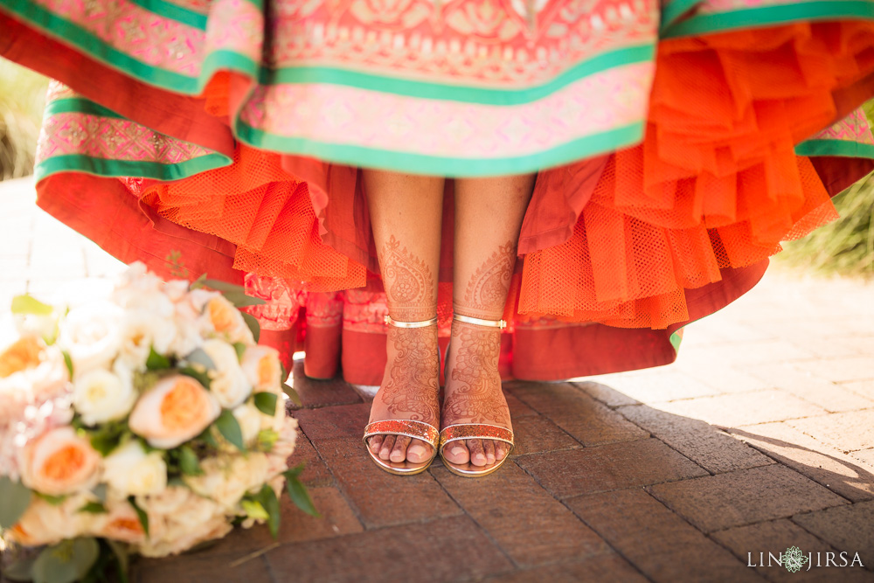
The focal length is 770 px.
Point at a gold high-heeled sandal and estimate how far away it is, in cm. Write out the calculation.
Position in the image: (475, 427)
Edges: (473, 476), (478, 319)
Size in the image = √((478 − 473)² + (476 − 319)²) = 157 px
Real size ≈ 18.5 cm
Depth = focal length × real size / size in the image = 770 × 18.5 / 157 = 90.7 cm
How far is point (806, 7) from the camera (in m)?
0.673
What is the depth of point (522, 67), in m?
0.715
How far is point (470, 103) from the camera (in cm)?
70.4
